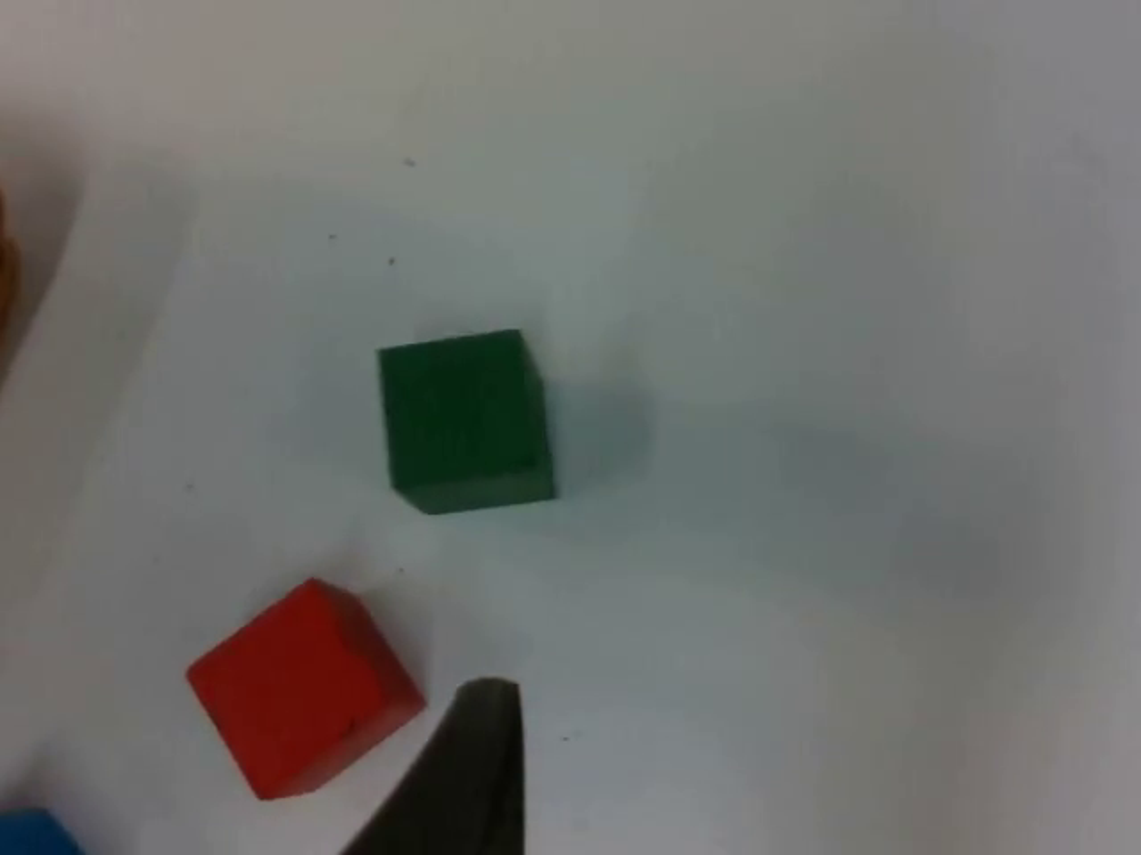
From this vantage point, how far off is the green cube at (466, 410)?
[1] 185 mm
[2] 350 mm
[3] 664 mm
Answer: [2] 350 mm
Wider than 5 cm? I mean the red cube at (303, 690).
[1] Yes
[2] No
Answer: [1] Yes
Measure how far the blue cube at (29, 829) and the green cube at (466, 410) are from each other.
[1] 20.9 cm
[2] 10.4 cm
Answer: [1] 20.9 cm
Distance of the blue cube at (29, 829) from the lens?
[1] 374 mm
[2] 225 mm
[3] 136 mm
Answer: [1] 374 mm
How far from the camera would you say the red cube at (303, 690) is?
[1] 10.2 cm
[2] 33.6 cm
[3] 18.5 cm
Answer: [2] 33.6 cm
